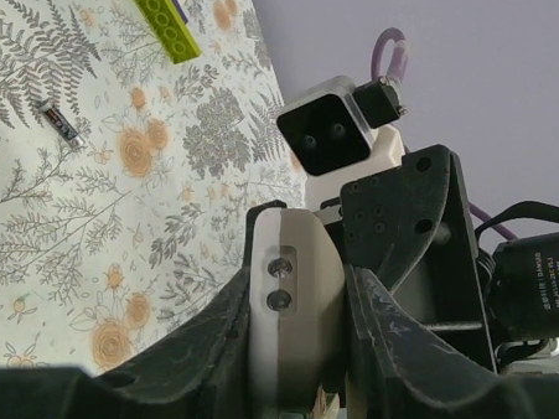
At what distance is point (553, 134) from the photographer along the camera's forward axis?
2.380ft

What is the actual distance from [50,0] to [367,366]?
44.2cm

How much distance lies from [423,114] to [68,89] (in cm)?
51.6

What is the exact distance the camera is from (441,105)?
2.512 feet

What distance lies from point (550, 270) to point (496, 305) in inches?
1.32

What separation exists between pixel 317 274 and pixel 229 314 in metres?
0.021

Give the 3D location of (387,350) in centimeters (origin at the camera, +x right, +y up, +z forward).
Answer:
(1.8, -2.3, 8.7)

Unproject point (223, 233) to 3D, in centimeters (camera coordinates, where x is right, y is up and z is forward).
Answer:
(-6.2, -2.7, 60.6)

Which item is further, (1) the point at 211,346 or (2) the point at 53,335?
(2) the point at 53,335

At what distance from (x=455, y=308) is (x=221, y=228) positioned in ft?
1.368

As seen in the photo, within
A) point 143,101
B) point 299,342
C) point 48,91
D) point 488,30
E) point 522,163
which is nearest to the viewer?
point 299,342

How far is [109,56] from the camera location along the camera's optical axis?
0.488 meters

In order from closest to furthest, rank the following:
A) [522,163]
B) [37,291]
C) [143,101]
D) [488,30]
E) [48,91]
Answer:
[37,291] < [48,91] < [143,101] < [488,30] < [522,163]

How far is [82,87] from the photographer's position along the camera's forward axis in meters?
0.451

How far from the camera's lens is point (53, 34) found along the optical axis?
1.422ft

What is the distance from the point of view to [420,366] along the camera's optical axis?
0.259 ft

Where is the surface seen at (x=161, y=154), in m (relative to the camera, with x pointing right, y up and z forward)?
(-0.114, 0.054, 0.530)

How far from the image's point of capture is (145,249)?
48.6 cm

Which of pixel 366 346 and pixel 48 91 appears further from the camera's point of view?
pixel 48 91

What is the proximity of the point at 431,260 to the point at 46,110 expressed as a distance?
0.319 m

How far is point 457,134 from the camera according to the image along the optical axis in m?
0.773

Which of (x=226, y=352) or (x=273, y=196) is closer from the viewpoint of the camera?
(x=226, y=352)

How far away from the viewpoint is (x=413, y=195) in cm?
21.9
